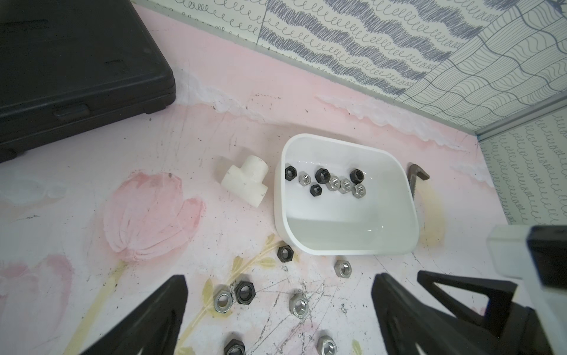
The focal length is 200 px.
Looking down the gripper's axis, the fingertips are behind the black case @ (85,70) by 192 mm.
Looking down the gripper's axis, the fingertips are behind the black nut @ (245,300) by 95 mm.
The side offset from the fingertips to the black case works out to 225 mm left.
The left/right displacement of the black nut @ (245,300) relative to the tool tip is 45 mm left.
